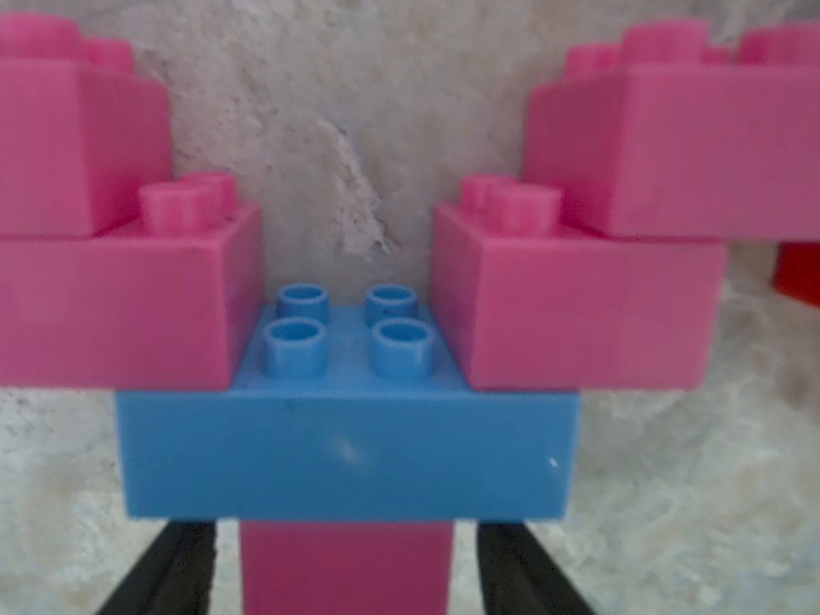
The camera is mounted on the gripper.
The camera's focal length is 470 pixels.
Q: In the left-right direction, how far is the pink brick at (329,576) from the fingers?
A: left by 0.2 inches
